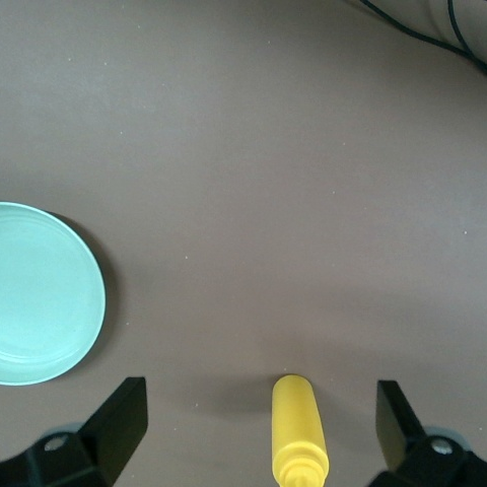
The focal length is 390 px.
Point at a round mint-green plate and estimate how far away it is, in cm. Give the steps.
Pixel: (35, 291)
Opposite edges: (34, 208), (34, 383)
Size in the image = 383 - 208 = 175 px
Actual size ~ 19.1 cm
Distance = focal length * actual size / size in the image = 390 * 19.1 / 175 = 42.6 cm
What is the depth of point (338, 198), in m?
0.44
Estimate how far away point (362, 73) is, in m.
0.42
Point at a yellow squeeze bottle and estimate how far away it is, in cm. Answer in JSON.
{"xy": [300, 461], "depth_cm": 31.9}
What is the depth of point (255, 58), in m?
0.42
